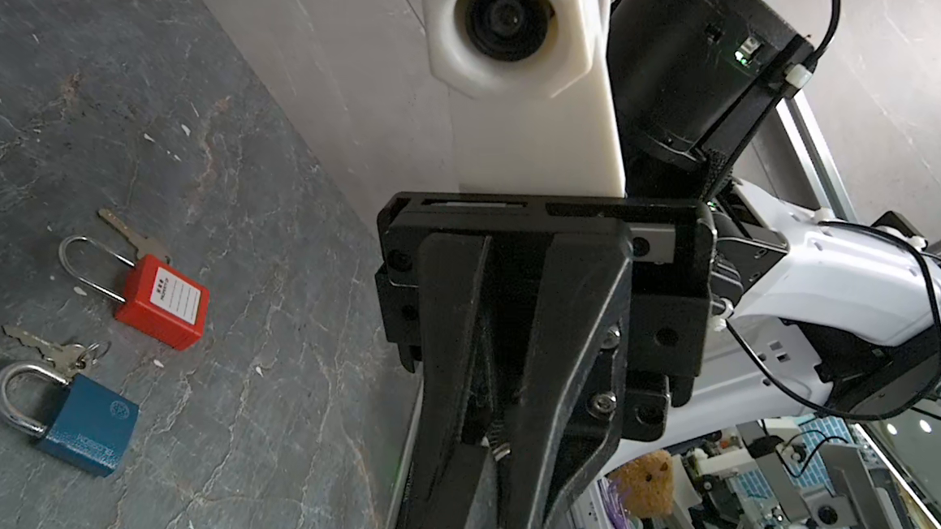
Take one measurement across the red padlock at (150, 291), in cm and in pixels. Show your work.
Physical span ≈ 8.1 cm
Edges: (98, 242), (199, 338)
Span in the image = √((199 - 98)² + (338 - 242)²) = 139 px
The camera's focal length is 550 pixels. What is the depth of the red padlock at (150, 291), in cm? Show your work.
Distance from the camera = focal length · physical span / span in the image = 550 · 8.1 / 139 = 32.1 cm
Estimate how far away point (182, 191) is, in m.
0.418
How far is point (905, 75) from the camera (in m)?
0.599
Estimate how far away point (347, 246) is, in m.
0.605
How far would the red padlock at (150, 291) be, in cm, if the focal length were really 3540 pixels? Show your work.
Distance from the camera = focal length · physical span / span in the image = 3540 · 8.1 / 139 = 206.3 cm
